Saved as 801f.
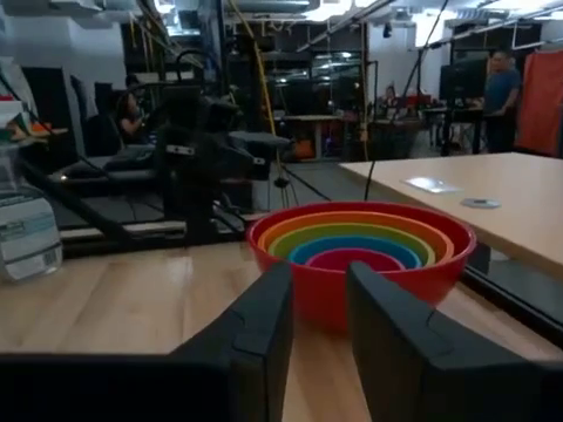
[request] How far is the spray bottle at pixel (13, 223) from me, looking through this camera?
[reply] 0.53 m.
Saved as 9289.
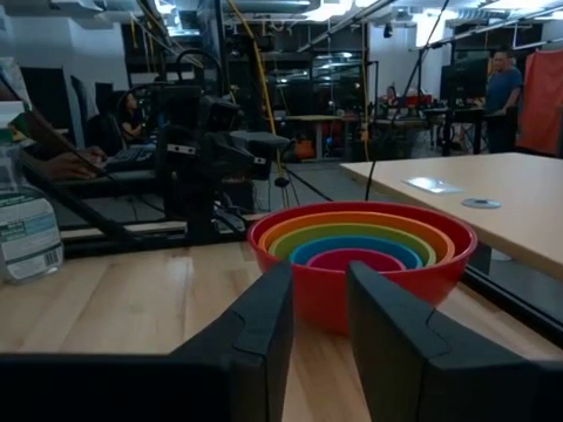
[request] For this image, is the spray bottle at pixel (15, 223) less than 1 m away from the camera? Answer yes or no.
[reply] Yes.
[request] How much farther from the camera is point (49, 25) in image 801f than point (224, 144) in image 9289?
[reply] 2.65 m.
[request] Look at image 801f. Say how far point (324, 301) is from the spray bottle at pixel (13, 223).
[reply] 0.45 m.
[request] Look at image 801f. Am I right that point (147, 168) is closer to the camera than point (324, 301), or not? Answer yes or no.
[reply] No.
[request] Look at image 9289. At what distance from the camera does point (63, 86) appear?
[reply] 2.88 m.
